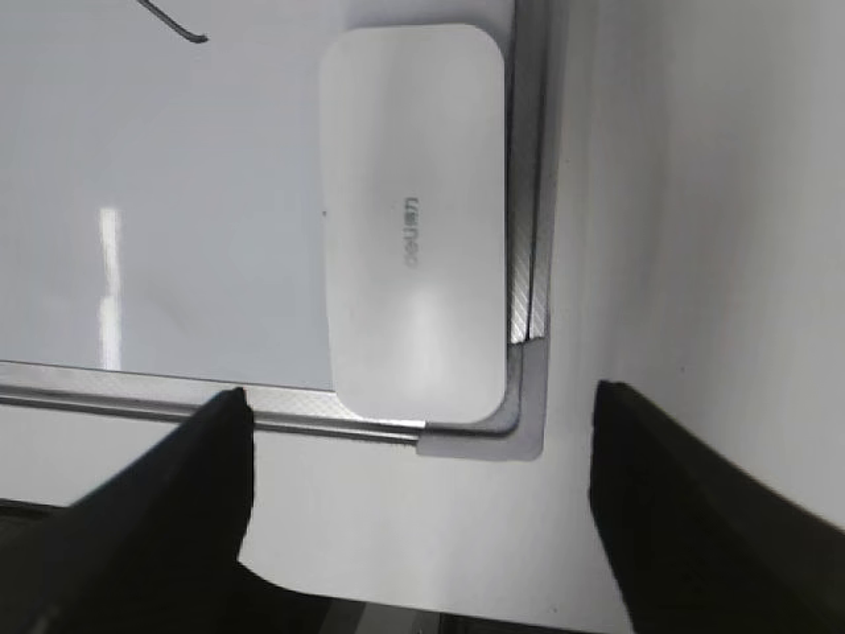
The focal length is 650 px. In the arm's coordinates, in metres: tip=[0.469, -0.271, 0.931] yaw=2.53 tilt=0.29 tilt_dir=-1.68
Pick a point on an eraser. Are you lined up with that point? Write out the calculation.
Eraser: at (416, 218)
Where the gripper would land: (462, 300)
Offset right in the image ≈ -0.018 m
Offset up in the image ≈ 0.031 m
Image right, in the arm's axes = (cos(yaw), sin(yaw)) = (cos(2.53), sin(2.53)) = (-0.819, 0.574)
Image up, in the arm's axes = (-sin(yaw), cos(yaw)) = (-0.574, -0.819)
Move = offset right * image right + offset up * image up = -0.018 * (-0.819, 0.574) + 0.031 * (-0.574, -0.819) = (-0.003, -0.036) m
New position = tip + move = (0.469, -0.271) + (-0.003, -0.036) = (0.466, -0.307) m
Length of the move = sqrt((-0.003)^2 + (-0.036)^2) = 0.036 m
Lined up (within 0.02 m)? 0.036 >= 0.02, so no
